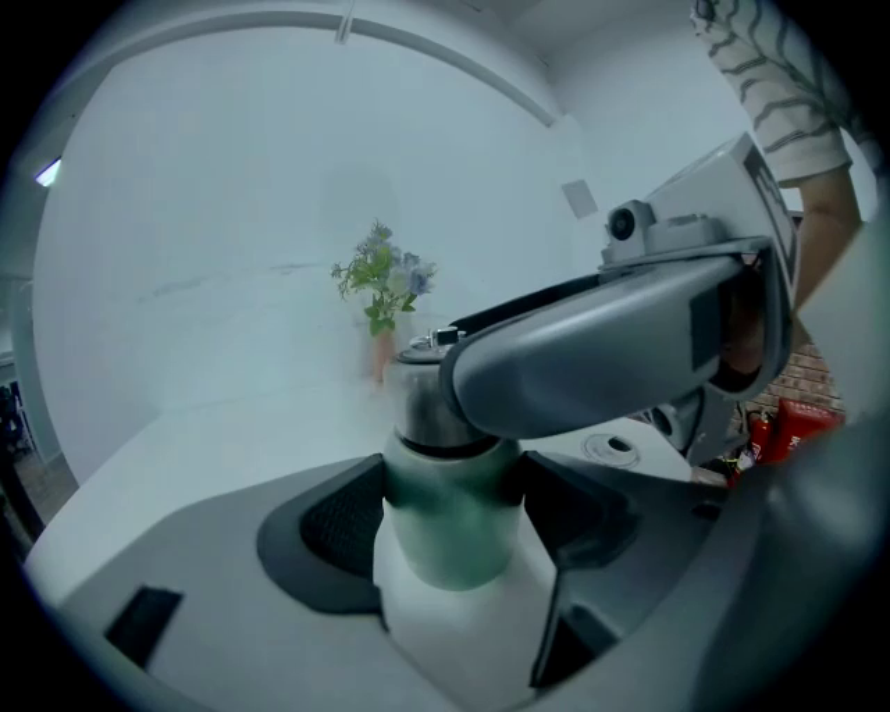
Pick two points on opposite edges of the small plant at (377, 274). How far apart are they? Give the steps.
Physical size ≈ 15.3 cm
Endpoints: (355, 254), (414, 309)
Size in the image = √((414 - 355)² + (309 - 254)²) = 81 px
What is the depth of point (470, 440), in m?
0.08
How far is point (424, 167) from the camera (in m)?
0.53
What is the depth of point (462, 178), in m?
0.61
